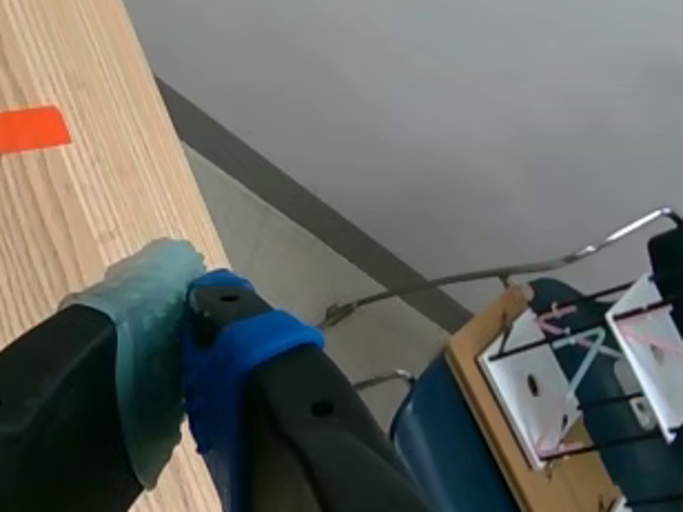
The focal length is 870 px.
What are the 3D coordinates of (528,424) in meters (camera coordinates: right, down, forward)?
(0.224, 0.204, 1.061)

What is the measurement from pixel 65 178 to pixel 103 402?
0.324 meters

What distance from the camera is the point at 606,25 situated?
1.133 metres

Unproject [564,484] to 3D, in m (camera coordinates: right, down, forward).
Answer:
(0.273, 0.283, 1.088)

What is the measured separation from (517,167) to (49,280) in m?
1.053

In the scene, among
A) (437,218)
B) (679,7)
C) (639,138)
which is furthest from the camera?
(437,218)

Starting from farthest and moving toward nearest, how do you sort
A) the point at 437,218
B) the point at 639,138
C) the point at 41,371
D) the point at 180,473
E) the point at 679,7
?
1. the point at 437,218
2. the point at 639,138
3. the point at 679,7
4. the point at 180,473
5. the point at 41,371

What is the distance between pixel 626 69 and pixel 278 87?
0.500 meters

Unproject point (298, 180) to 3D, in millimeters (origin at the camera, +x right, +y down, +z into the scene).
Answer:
(-76, -128, 1495)

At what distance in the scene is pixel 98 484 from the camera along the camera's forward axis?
10.4 cm

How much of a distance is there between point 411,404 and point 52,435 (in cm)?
88.9

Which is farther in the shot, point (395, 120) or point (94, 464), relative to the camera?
point (395, 120)

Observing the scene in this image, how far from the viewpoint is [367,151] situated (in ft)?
4.617

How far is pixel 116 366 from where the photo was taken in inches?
4.20

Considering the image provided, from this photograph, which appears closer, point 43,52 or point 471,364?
point 43,52

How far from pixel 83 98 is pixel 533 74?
0.898 meters

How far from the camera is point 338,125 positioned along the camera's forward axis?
4.525 feet

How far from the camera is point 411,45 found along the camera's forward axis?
48.63 inches

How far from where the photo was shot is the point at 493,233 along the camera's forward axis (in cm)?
146.9

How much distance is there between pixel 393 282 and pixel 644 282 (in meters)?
0.667

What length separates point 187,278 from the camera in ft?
0.416

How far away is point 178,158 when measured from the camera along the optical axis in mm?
459

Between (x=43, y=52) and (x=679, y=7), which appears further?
(x=679, y=7)
